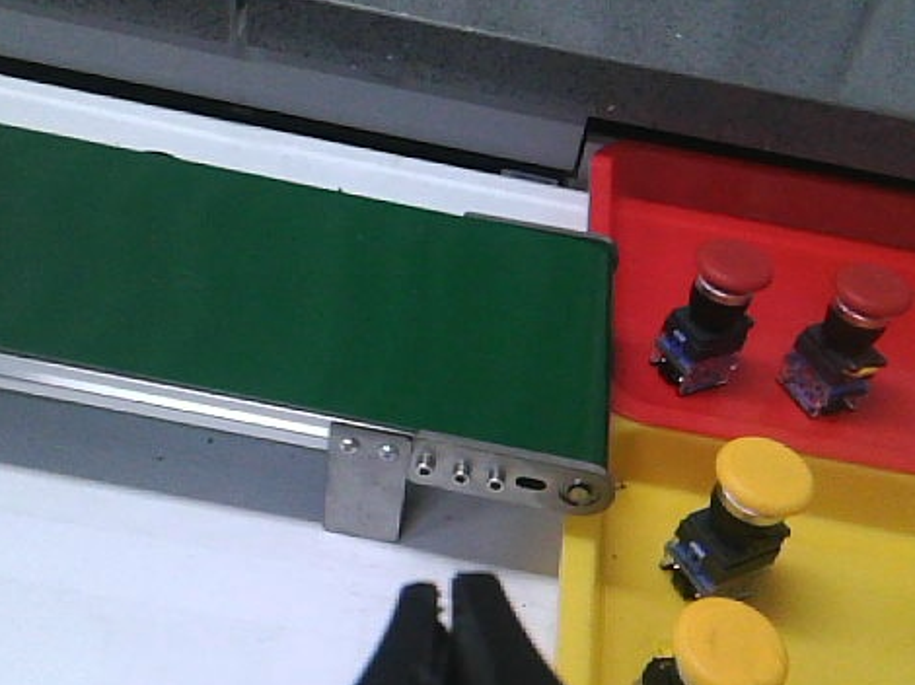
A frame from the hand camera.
1. If your eyes travel up the frame, which of the yellow button at pixel (731, 656) or the red button at pixel (734, 267) is the final one they meet?
The red button.
2. Would a gripper nudging the red button at pixel (734, 267) straight to the image's vertical midline push it right or left?
Left.
3. With the camera turning leftward, would whatever is at the centre of the current view leave the shot earlier or later than the red button at pixel (734, 267)?
Later.
4. Of the yellow button at pixel (731, 656) and the red button at pixel (734, 267), is the red button at pixel (734, 267) the one that isn't nearer the camera?
Yes.
5. If the yellow button at pixel (731, 656) slid sideways at a constant speed, which way, right or left, would get it out of the photo sooner?
Right.
6. Under the rule 'ignore the red button at pixel (734, 267) unless it is the farther of it and the yellow button at pixel (731, 656) from the lens', is the red button at pixel (734, 267) ignored?
No.
